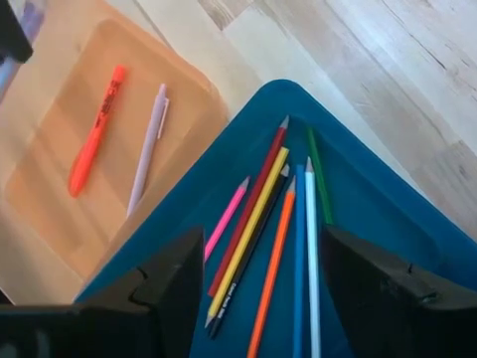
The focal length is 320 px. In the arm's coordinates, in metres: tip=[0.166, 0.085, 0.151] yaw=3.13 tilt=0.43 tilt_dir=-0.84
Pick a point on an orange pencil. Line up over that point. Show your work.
Orange pencil: at (288, 202)
Going straight down, the gripper lands at: (301, 194)
Gap right in the picture ≈ -0.010 m
Gap up in the picture ≈ -0.006 m
Picture right, in the arm's axes = (cos(yaw), sin(yaw)) = (cos(3.13), sin(3.13)) = (-1.000, 0.012)
Picture up, in the arm's axes = (-sin(yaw), cos(yaw)) = (-0.012, -1.000)
Move = gap right × picture right + gap up × picture up = -0.010 × (-1.000, 0.012) + (-0.006) × (-0.012, -1.000) = (0.010, 0.006) m
Target = tip + move = (0.166, 0.085) + (0.010, 0.006) = (0.176, 0.091) m
Length of the move = √(0.010² + 0.006²) = 0.012 m
Already lined up (within 0.02 m)? 0.012 < 0.02, so yes
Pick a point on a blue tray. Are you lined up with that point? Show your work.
Blue tray: at (384, 212)
Going straight down, the gripper lands at: (301, 194)
Gap right in the picture ≈ 0.064 m
Gap up in the picture ≈ -0.012 m
Picture right, in the arm's axes = (cos(yaw), sin(yaw)) = (cos(3.13), sin(3.13)) = (-1.000, 0.012)
Picture up, in the arm's axes = (-sin(yaw), cos(yaw)) = (-0.012, -1.000)
Move = gap right × picture right + gap up × picture up = 0.064 × (-1.000, 0.012) + (-0.012) × (-0.012, -1.000) = (-0.064, 0.013) m
Target = tip + move = (0.166, 0.085) + (-0.064, 0.013) = (0.102, 0.098) m
Length of the move = √((-0.064)² + 0.013²) = 0.065 m
Lined up (within 0.02 m)? 0.065 ≥ 0.02, so no
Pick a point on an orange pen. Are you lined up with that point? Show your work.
Orange pen: at (83, 162)
Going straight down, the gripper lands at: (301, 194)
Gap right in the picture ≈ -0.215 m
Gap up in the picture ≈ 0.026 m
Picture right, in the arm's axes = (cos(yaw), sin(yaw)) = (cos(3.13), sin(3.13)) = (-1.000, 0.012)
Picture up, in the arm's axes = (-sin(yaw), cos(yaw)) = (-0.012, -1.000)
Move = gap right × picture right + gap up × picture up = -0.215 × (-1.000, 0.012) + 0.026 × (-0.012, -1.000) = (0.215, -0.029) m
Target = tip + move = (0.166, 0.085) + (0.215, -0.029) = (0.381, 0.056) m
Length of the move = √(0.215² + (-0.029)²) = 0.217 m
Lined up (within 0.02 m)? 0.217 ≥ 0.02, so no
